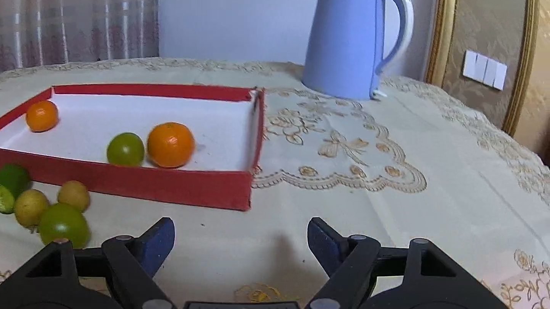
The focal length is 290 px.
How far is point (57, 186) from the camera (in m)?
0.211
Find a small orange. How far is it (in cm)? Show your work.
Location: (170, 143)
Endpoints: (147, 145), (194, 145)
Size in pixels = 194 - 147 = 47 px
Real size ≈ 4.1 cm
Depth = focal length × real size / size in pixels = 290 × 4.1 / 47 = 25.3 cm
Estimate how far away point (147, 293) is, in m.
0.060
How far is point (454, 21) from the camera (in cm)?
64.3
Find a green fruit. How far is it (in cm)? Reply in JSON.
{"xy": [60, 221], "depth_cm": 14.7}
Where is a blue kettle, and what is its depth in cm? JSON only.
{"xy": [344, 62], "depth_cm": 45.8}
